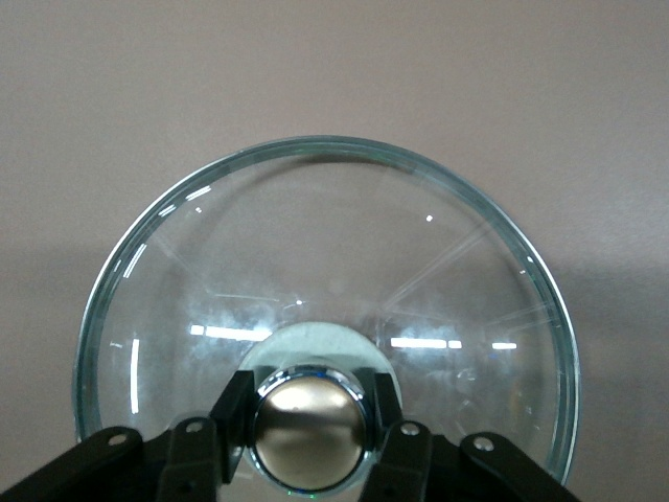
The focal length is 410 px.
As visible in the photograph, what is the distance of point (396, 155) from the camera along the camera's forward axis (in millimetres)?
193

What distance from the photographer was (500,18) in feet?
0.684

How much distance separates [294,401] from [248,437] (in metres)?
0.020

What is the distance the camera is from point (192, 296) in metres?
0.215

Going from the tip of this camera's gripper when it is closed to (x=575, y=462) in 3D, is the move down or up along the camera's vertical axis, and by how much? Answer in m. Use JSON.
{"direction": "down", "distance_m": 0.044}

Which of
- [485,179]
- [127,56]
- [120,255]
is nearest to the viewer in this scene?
[120,255]

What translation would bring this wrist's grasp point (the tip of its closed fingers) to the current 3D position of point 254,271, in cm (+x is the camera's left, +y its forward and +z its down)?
(3.4, 5.0, -5.4)

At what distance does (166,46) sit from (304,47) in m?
0.083

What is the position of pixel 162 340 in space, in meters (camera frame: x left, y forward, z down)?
(0.093, 0.214, 0.045)

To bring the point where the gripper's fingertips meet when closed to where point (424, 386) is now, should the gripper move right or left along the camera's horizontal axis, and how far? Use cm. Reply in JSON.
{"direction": "right", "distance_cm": 5.5}

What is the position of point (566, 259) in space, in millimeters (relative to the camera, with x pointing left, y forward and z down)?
(-116, 205, 2)

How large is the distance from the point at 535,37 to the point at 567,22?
0.016 m

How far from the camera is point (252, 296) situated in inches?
8.45

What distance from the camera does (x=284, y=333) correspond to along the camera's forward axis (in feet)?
0.501

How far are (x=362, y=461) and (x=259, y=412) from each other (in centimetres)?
3.7

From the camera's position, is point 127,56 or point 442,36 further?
point 127,56

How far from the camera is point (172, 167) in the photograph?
0.235 meters

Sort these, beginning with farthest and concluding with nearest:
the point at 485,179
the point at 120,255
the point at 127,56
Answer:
the point at 127,56
the point at 485,179
the point at 120,255

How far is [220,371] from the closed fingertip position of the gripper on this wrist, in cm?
7.7

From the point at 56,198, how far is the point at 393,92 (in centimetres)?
21.1

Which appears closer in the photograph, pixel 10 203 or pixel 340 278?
pixel 340 278

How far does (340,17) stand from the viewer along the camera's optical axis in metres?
0.220

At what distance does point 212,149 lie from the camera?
0.758 ft

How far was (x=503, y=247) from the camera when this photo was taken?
7.81 inches

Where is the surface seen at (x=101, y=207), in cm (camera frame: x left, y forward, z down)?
(14.2, 24.2, -2.9)

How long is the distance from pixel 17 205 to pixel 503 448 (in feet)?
0.966

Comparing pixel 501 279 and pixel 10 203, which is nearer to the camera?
pixel 501 279
